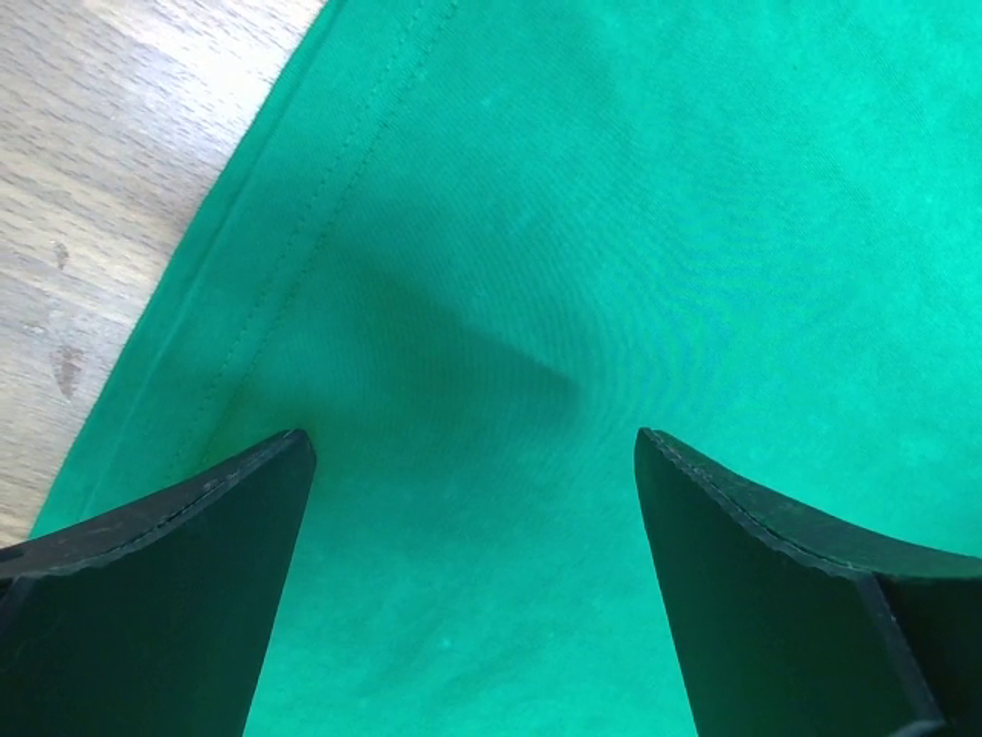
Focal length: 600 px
1. How far forward, along the gripper's axis, is the green cloth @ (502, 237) from the tips of the jaws in m?
Roughly 0.041m
2. With a tolerance of 0.01m, is the gripper pointed at the green cloth?
No
